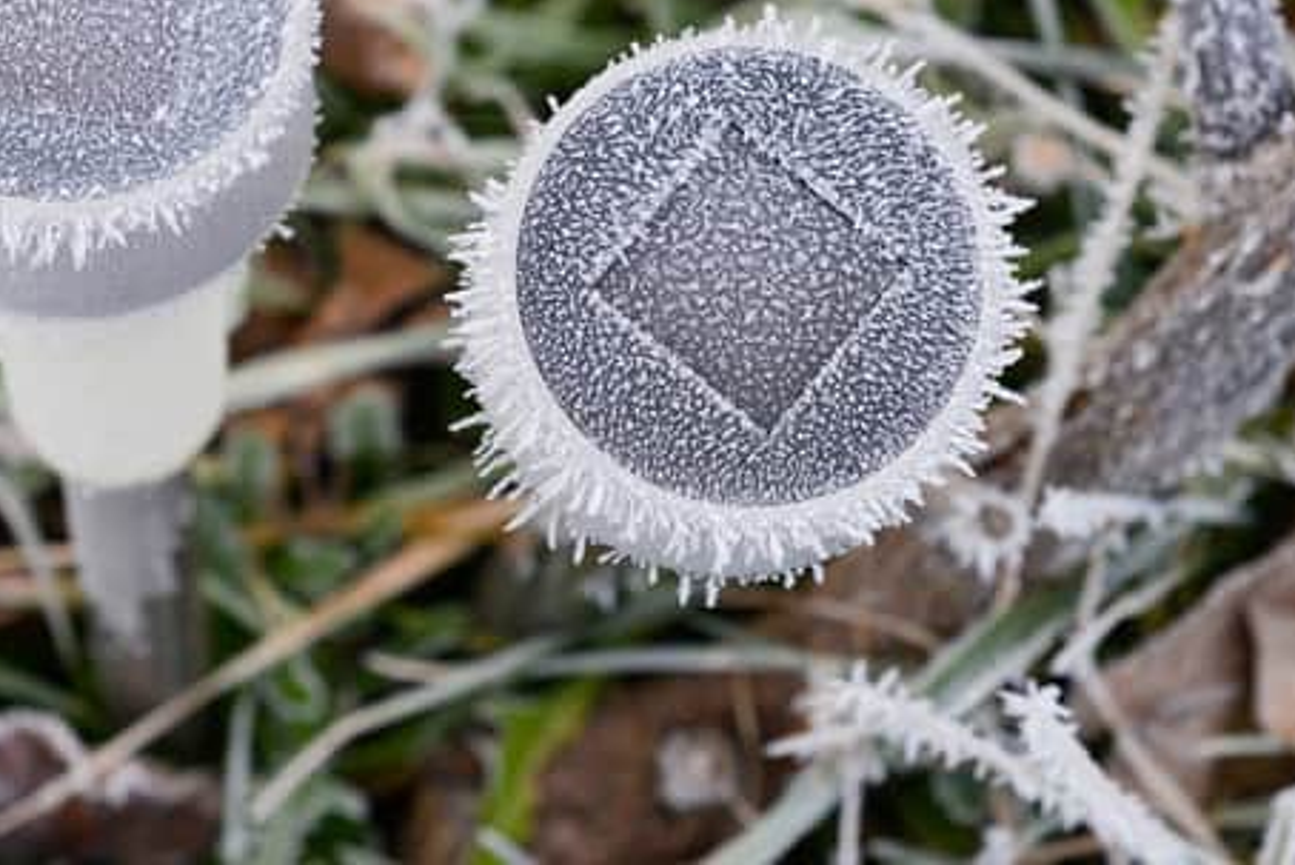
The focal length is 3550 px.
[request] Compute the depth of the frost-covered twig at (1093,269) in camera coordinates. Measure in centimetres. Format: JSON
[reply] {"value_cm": 51.6}
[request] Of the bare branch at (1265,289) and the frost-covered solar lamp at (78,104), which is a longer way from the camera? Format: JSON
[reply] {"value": "bare branch"}
